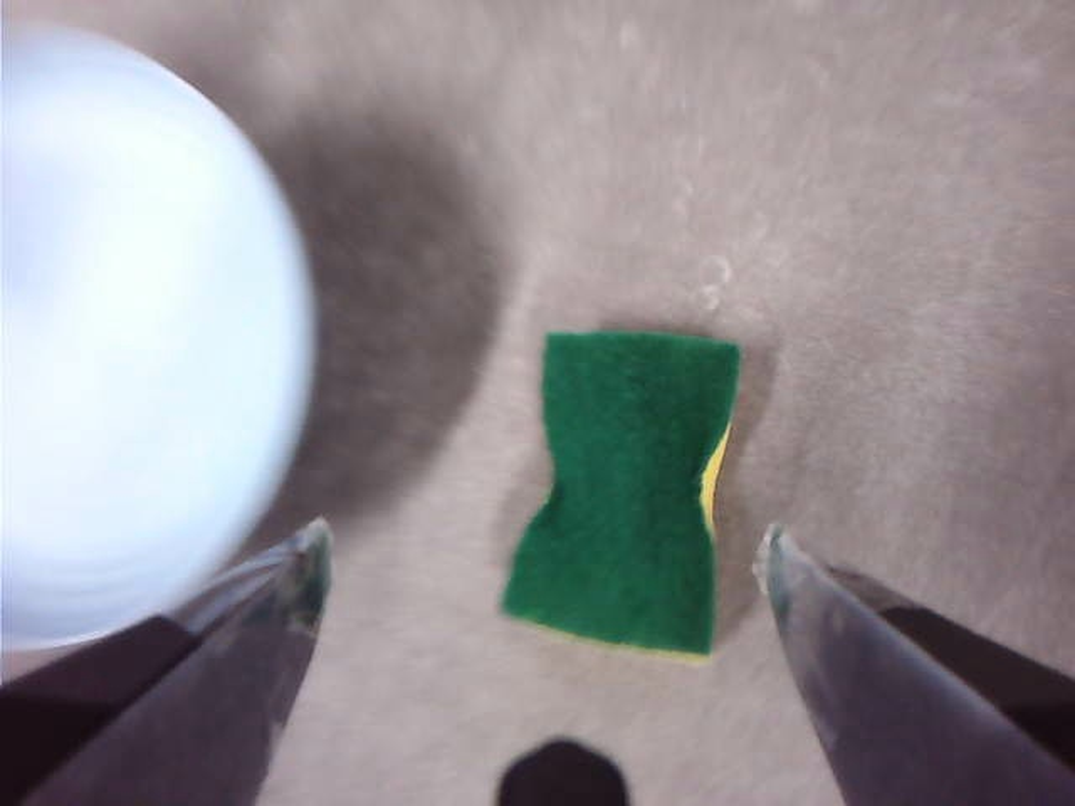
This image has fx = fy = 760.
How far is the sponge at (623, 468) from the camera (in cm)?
24.2
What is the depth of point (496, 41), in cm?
34.7
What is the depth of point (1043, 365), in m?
0.25
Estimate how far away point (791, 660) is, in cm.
12.2
